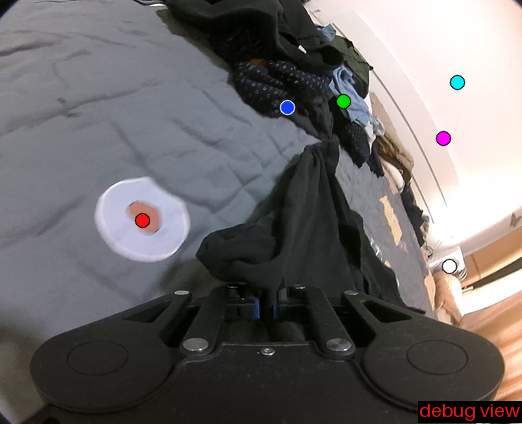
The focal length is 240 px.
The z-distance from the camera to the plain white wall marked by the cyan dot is 116.9 cm.
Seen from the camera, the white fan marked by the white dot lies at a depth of 159.4 cm.
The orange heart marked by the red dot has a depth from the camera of 15.8 cm.
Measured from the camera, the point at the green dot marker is 64.3 cm away.
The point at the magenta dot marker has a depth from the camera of 141.1 cm.
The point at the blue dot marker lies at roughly 43.2 cm from the camera.
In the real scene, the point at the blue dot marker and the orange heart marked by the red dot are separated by 36.5 cm, point to point.
